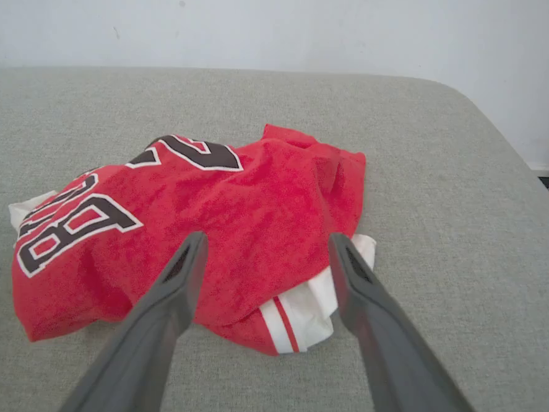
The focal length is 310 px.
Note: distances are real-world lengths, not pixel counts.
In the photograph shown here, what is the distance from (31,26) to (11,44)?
0.066m

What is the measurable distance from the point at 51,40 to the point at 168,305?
26.80 inches

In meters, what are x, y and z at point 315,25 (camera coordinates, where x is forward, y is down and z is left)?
(0.526, -0.316, -0.072)

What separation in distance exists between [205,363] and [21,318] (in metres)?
0.104

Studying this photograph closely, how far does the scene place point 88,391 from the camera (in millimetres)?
55

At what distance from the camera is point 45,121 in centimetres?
30.9

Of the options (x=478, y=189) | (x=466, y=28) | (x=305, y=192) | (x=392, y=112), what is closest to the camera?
(x=305, y=192)

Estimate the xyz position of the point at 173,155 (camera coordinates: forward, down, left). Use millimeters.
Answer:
(193, -32, 65)

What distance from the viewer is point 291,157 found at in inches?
8.48

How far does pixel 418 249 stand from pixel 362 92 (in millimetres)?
251

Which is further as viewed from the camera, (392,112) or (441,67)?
(441,67)

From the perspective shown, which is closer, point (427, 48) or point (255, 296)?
point (255, 296)

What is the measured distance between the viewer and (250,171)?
20.6cm

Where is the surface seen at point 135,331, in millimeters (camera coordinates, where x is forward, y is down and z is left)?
(68, 28, 31)

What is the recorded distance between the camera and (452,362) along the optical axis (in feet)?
0.646

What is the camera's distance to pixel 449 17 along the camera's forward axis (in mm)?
515

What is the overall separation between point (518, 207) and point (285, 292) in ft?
0.818

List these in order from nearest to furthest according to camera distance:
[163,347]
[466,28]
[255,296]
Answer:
[163,347]
[255,296]
[466,28]

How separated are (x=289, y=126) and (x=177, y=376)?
0.251 metres

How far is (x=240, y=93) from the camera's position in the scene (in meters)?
0.377

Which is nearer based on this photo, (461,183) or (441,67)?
(461,183)

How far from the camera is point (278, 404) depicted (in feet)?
0.591

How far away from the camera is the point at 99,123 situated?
0.311 m
